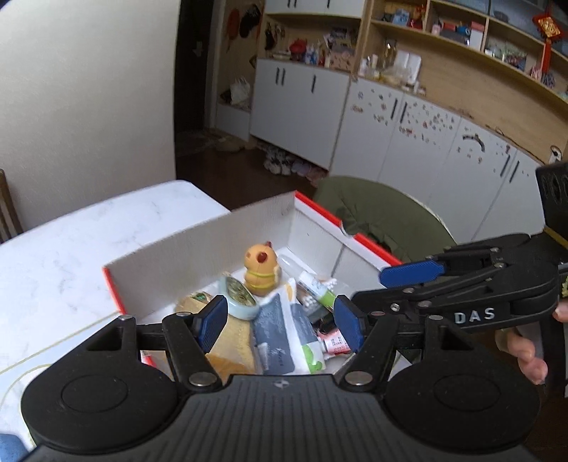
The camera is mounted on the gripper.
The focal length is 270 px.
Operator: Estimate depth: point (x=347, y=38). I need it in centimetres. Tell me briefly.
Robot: The depth of point (x=347, y=38) is 169.5 cm.
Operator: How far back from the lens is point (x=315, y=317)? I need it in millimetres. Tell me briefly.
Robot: Point (x=315, y=317) is at a depth of 280 mm.
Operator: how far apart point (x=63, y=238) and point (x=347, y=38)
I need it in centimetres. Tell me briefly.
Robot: The actual distance between point (x=63, y=238) and point (x=347, y=38) is close to 231.7 cm.
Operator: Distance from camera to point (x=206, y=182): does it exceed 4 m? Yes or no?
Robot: No
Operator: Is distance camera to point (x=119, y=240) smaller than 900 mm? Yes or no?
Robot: Yes
